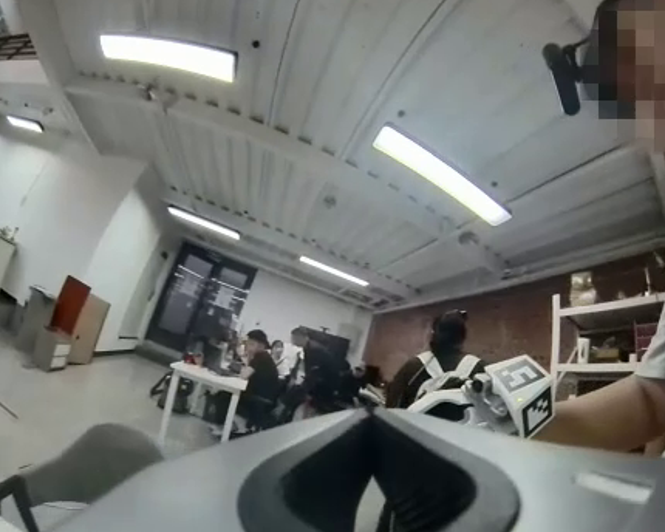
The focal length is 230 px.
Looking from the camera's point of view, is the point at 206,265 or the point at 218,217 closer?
the point at 218,217

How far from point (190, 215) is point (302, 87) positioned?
2.48 meters

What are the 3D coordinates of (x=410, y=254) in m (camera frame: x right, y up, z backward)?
(1.137, 0.185, -3.313)

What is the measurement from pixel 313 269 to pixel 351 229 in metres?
1.50

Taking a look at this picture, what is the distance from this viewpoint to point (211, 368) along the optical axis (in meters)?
1.83

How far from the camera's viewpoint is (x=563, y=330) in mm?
1557

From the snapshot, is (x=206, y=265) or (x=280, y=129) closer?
(x=280, y=129)

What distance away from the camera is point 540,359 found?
1702 mm

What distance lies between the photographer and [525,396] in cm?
18.0

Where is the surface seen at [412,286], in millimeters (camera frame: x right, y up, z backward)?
(1573, -399, -4442)

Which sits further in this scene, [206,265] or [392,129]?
[206,265]

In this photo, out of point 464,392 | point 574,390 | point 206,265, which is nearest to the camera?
point 464,392

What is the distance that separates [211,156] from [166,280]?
2937 mm

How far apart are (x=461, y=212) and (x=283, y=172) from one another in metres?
1.98

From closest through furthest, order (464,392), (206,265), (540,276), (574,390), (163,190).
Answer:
(464,392) → (574,390) → (540,276) → (163,190) → (206,265)

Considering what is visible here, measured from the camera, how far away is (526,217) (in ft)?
6.17

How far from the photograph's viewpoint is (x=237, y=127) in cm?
194.5

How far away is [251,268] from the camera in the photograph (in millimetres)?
4728

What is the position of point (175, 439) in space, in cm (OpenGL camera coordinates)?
(-148.0, -150.1, -161.1)

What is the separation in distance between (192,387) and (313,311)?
2.83 meters

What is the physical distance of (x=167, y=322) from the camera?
4.16 meters

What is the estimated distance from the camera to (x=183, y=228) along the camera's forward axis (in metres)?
4.36

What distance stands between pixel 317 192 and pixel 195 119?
1.47 m
